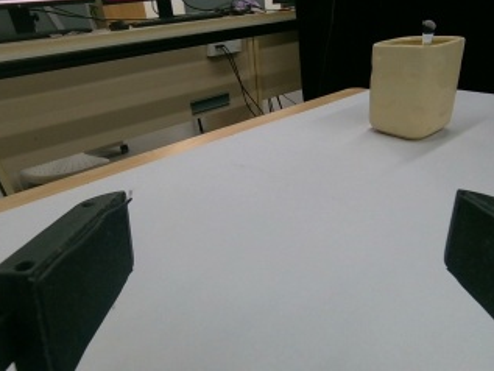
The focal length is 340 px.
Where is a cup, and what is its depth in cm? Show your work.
Pixel: (415, 77)
Edges: (371, 87), (455, 87)
Apparent size = 455 - 371 = 84 px
Physical size ≈ 9.6 cm
Depth = focal length × physical size / apparent size = 340 × 9.6 / 84 = 38.9 cm
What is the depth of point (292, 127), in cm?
50.3
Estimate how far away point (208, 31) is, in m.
1.167
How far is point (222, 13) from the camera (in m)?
1.640
